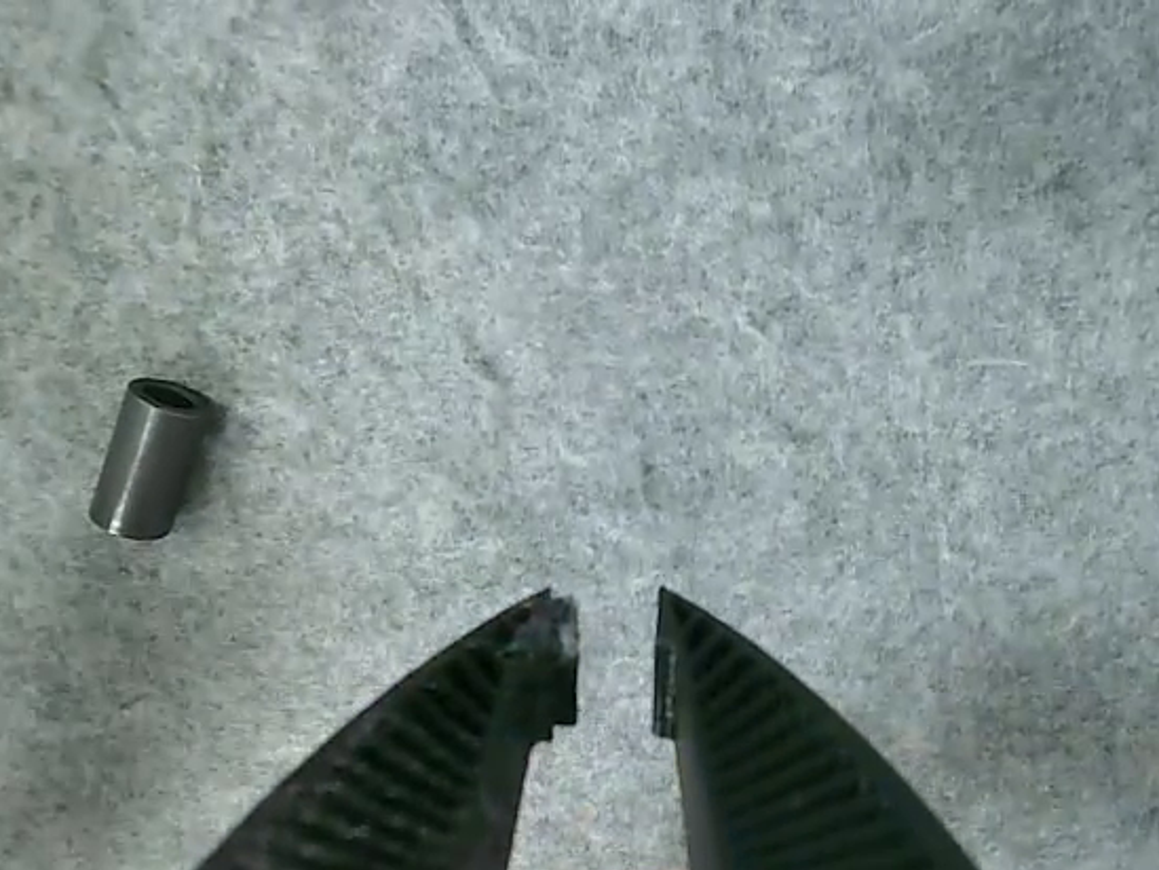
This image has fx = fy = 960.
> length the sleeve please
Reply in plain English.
The length of the sleeve is about 38 mm.
